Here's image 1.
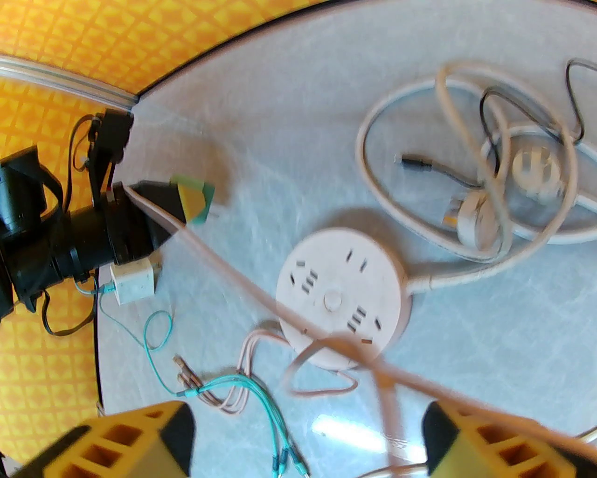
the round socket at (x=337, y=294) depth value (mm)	217
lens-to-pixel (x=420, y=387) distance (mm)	204
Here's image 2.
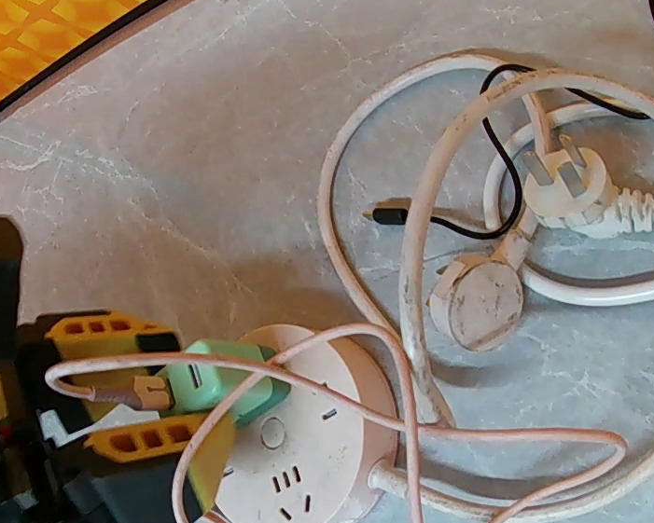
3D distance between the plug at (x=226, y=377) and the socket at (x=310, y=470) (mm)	54
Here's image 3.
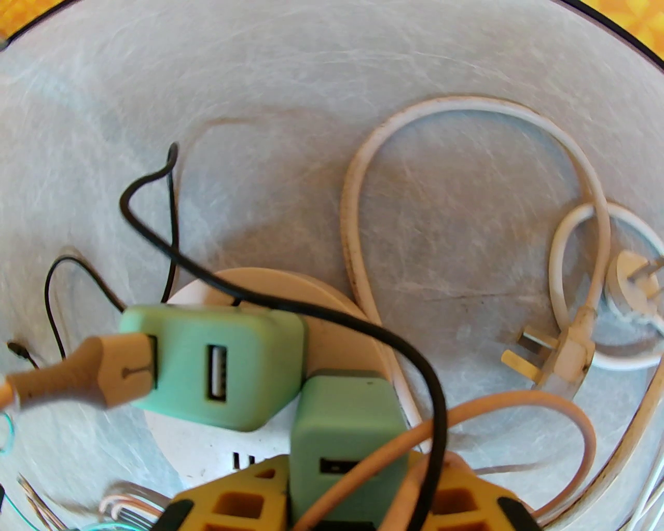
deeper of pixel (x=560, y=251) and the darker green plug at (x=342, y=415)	pixel (x=560, y=251)
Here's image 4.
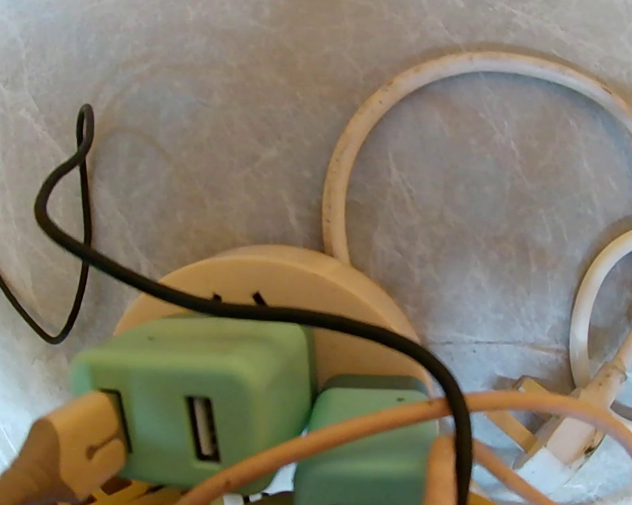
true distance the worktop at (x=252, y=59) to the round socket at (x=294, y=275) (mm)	81
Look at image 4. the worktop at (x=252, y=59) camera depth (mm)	148
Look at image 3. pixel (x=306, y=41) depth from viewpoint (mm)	149
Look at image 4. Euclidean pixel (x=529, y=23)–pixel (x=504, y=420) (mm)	143
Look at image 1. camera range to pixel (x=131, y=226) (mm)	225
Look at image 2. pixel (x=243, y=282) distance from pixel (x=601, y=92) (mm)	216
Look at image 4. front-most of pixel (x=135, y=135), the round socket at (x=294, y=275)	round socket at (x=294, y=275)
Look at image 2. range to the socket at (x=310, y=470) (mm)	259
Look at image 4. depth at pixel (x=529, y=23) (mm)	142
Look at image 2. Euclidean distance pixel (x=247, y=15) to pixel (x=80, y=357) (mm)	263
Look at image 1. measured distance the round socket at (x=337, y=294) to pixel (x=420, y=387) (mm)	95
